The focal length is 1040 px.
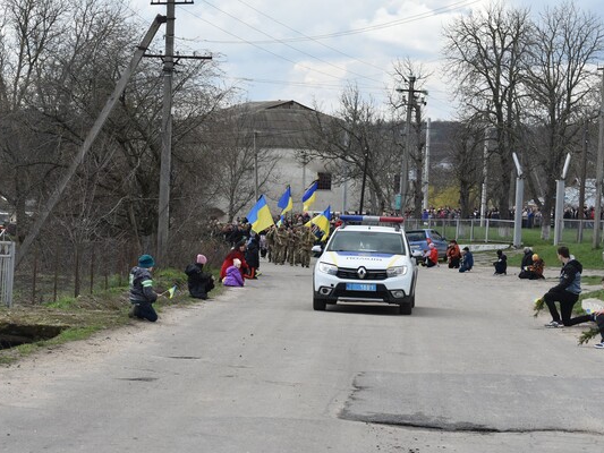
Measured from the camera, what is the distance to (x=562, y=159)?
6617 centimetres

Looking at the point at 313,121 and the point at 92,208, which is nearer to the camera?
the point at 92,208

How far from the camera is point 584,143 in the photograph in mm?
53642

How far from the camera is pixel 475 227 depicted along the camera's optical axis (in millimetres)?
58765

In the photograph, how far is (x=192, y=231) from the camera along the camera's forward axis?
33.6m

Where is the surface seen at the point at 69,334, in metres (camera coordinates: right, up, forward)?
(-3.06, -1.43, 13.60)

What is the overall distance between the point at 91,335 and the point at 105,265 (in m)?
12.5

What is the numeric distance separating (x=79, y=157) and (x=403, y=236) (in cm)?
862

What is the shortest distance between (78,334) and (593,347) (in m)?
7.61

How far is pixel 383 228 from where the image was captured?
868 inches

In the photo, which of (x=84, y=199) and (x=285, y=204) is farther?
(x=285, y=204)

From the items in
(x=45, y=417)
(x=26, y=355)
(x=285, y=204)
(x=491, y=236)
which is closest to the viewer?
(x=45, y=417)

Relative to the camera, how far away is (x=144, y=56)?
29.5 metres

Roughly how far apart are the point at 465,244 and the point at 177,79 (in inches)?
1115

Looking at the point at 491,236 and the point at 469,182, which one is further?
the point at 469,182

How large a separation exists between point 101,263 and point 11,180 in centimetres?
1693

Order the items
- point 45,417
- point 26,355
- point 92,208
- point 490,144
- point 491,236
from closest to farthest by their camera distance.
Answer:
point 45,417 → point 26,355 → point 92,208 → point 491,236 → point 490,144

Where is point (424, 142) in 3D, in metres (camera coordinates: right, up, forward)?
(8.27, 5.71, 70.12)

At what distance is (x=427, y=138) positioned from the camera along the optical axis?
7169 centimetres

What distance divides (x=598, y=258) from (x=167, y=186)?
68.0ft

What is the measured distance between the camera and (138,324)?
15.8 meters

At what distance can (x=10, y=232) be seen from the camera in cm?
4278

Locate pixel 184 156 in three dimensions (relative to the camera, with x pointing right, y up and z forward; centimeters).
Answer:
(-403, 238, 3532)
